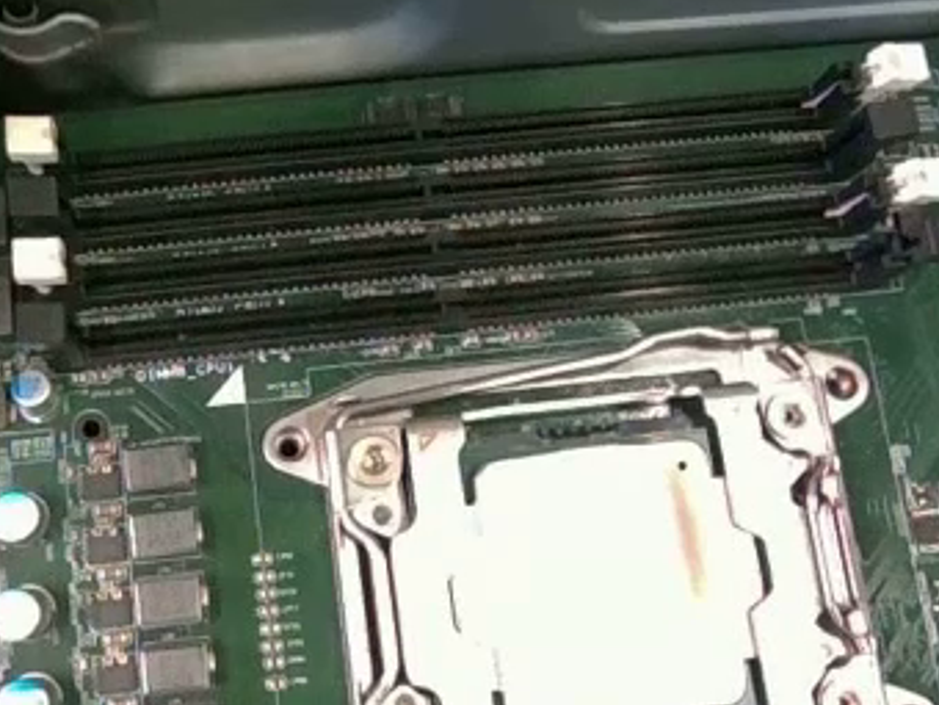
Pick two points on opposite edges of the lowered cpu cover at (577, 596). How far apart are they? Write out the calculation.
Physical size ≈ 8.2 cm
Endpoints: (342, 631), (853, 555)
Apparent size = √((853 − 342)² + (631 − 555)²) = 517 px
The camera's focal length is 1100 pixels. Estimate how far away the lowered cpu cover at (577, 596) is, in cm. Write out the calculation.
Depth = focal length × physical size / apparent size = 1100 × 8.2 / 517 = 17.4 cm
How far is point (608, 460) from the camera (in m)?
0.172
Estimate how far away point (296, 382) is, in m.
0.181
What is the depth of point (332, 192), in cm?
18.5
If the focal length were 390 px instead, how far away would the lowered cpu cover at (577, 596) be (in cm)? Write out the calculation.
Depth = focal length × physical size / apparent size = 390 × 8.2 / 517 = 6.2 cm
